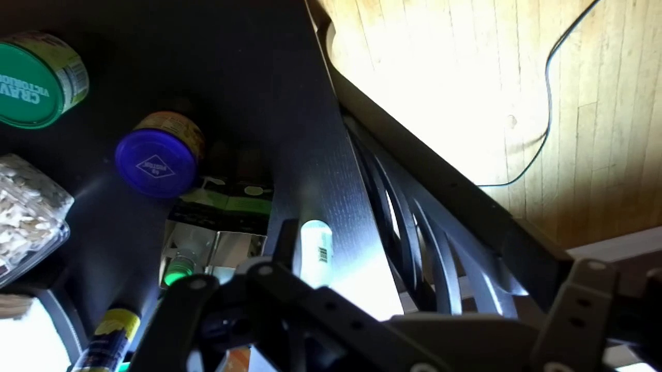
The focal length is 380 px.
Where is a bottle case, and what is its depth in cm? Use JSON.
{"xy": [228, 206], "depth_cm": 46.1}
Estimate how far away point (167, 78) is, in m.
0.447
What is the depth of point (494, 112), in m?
1.397
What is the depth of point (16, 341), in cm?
54.8
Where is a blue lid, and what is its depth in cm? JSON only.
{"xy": [156, 163], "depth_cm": 43.2}
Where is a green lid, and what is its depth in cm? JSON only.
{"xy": [28, 87], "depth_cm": 38.0}
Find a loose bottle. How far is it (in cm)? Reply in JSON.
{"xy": [316, 251], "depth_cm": 57.4}
